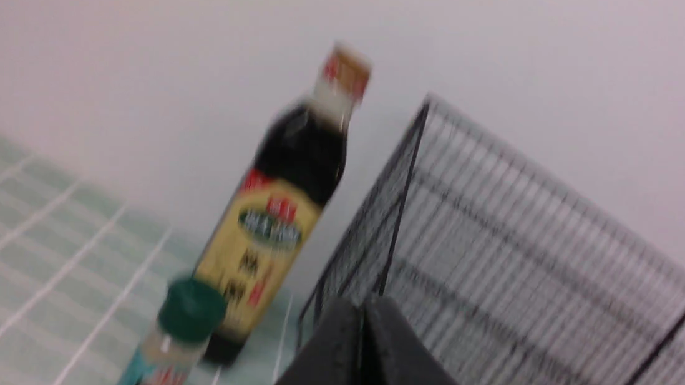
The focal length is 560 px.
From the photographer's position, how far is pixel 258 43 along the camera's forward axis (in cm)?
48.0

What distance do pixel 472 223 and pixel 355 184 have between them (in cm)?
11.7

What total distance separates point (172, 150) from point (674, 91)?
44.8 centimetres

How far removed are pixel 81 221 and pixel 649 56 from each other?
49.7cm

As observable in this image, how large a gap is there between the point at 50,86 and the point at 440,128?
340 mm

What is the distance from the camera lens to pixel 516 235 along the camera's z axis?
533 mm

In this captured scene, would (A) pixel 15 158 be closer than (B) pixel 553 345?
Yes

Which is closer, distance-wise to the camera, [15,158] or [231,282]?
[231,282]

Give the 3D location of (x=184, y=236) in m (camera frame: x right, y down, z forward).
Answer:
(-0.144, 0.041, 0.519)

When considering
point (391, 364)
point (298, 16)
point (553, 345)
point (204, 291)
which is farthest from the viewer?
point (553, 345)

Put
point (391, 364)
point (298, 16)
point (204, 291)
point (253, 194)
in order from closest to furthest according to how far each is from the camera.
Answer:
point (391, 364) → point (204, 291) → point (253, 194) → point (298, 16)

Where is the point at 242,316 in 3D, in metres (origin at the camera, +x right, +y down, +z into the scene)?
(-0.065, 0.081, 0.367)

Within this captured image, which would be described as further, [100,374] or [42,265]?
[42,265]

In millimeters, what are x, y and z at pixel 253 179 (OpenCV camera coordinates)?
(-55, -8, 351)

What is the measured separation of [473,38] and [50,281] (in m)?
0.375

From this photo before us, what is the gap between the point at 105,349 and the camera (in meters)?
0.359

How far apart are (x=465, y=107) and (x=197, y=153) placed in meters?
0.243

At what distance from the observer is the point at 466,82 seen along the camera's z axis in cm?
49.1

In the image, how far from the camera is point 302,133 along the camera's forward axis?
34.4 cm

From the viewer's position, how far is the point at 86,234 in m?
0.448

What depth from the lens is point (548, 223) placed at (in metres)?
0.530

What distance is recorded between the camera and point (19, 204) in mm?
435

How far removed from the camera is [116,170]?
51.2 cm
